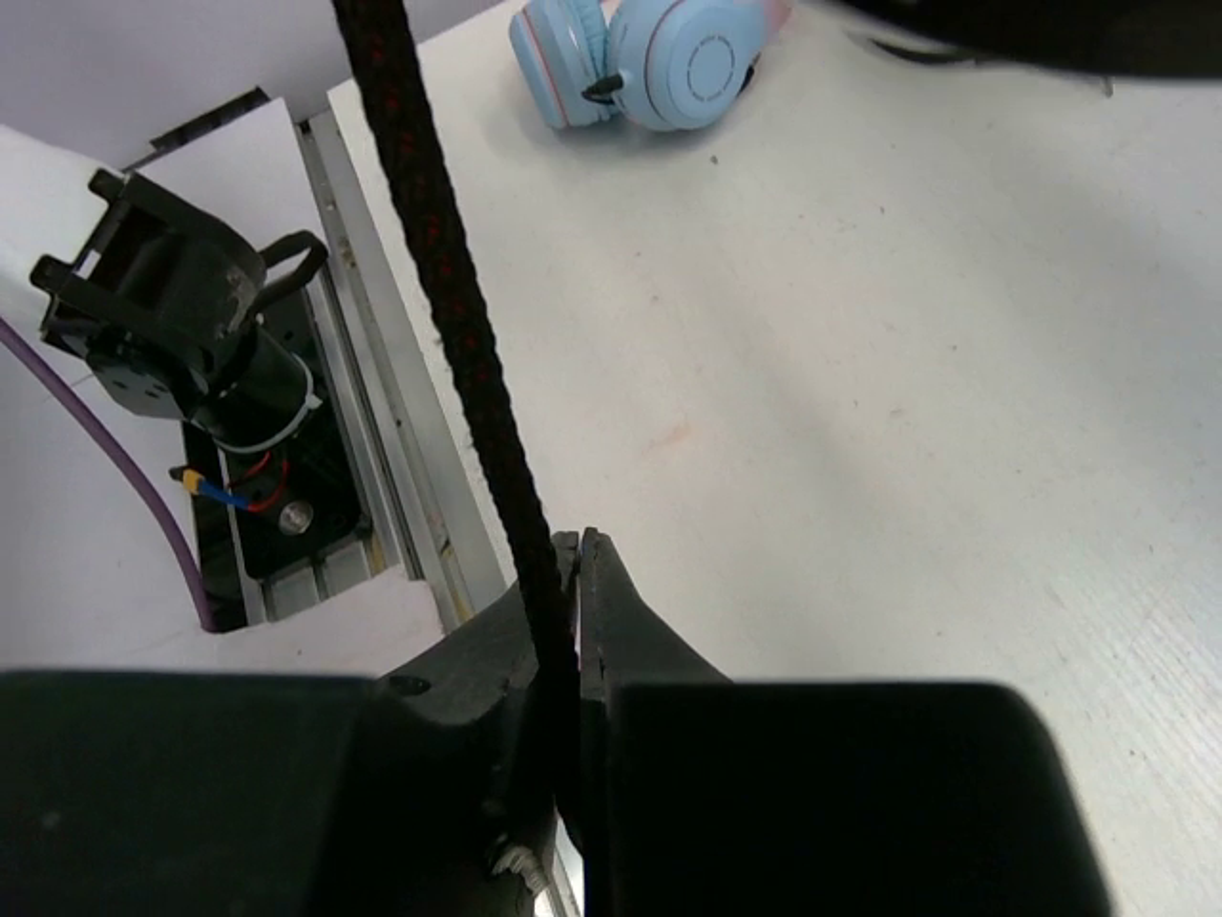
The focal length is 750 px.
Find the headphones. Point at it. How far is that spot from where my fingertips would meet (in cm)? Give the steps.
Where the fingertips would meet: pixel (580, 553), depth ≈ 14.9 cm
Headphones: pixel (673, 62), depth ≈ 40.2 cm
Ahead = object depth - fingertip depth = 40.2 - 14.9 = 25.3 cm
Right of the fingertips ≈ 3.9 cm
Down from the fingertips ≈ -23.7 cm
Straight-line distance = √(ahead² + right² + down²) = √(25.3² + 3.9² + (-23.7)²) = 34.9 cm
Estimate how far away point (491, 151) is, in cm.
49.8
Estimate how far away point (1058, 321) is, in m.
0.353
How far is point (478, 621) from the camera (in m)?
0.098
